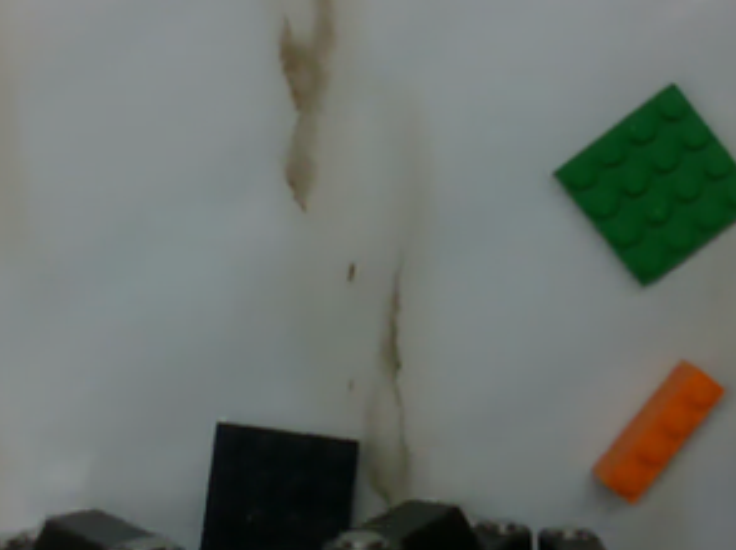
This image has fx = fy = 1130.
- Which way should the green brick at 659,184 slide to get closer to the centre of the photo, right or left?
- Left
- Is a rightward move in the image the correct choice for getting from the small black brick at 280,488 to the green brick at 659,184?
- Yes
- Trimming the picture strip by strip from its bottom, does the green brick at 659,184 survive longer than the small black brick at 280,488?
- Yes
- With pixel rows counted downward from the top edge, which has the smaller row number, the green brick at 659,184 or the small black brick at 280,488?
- The green brick
